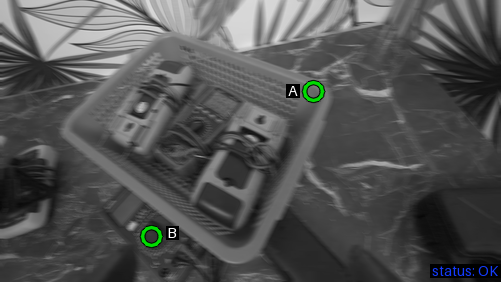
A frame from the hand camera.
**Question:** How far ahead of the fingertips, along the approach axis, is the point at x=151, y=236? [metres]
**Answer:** 0.158

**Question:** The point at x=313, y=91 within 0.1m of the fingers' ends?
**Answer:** no

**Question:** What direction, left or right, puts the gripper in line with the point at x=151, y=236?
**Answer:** left

